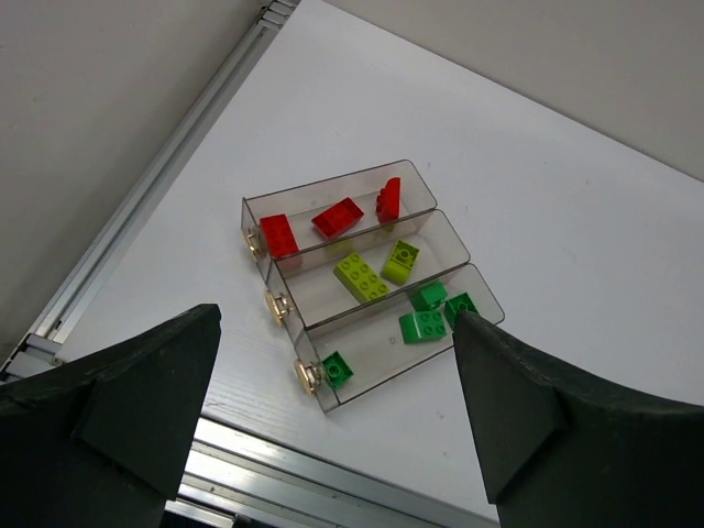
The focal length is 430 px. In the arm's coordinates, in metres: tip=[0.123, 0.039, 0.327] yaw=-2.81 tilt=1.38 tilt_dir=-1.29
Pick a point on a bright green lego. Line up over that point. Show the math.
Bright green lego: pixel (353, 272)
Spot straight below the gripper: (255, 433)
Error right in the image ≈ 0.091 m
Error up in the image ≈ 0.179 m
Image right, in the arm's axes = (cos(yaw), sin(yaw)) = (cos(-2.81), sin(-2.81)) = (-0.946, -0.326)
Image up, in the arm's axes = (-sin(yaw), cos(yaw)) = (0.326, -0.946)
Move = error right · image right + error up · image up = 0.091 · (-0.946, -0.326) + 0.179 · (0.326, -0.946) = (-0.028, -0.199) m
Target = tip + move = (0.123, 0.039) + (-0.028, -0.199) = (0.095, -0.160) m
Distance to move = √((-0.028)² + (-0.199)²) = 0.201 m
Lined up to begin with (within 0.02 m)? 0.201 ≥ 0.02, so no
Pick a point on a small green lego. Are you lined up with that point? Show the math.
Small green lego: pixel (421, 327)
Spot straight below the gripper: (255, 433)
Error right in the image ≈ 0.174 m
Error up in the image ≈ 0.121 m
Image right, in the arm's axes = (cos(yaw), sin(yaw)) = (cos(-2.81), sin(-2.81)) = (-0.946, -0.326)
Image up, in the arm's axes = (-sin(yaw), cos(yaw)) = (0.326, -0.946)
Move = error right · image right + error up · image up = 0.174 · (-0.946, -0.326) + 0.121 · (0.326, -0.946) = (-0.125, -0.171) m
Target = tip + move = (0.123, 0.039) + (-0.125, -0.171) = (-0.002, -0.132) m
Distance to move = √((-0.125)² + (-0.171)²) = 0.212 m
Lined up (within 0.02 m)? 0.212 ≥ 0.02, so no
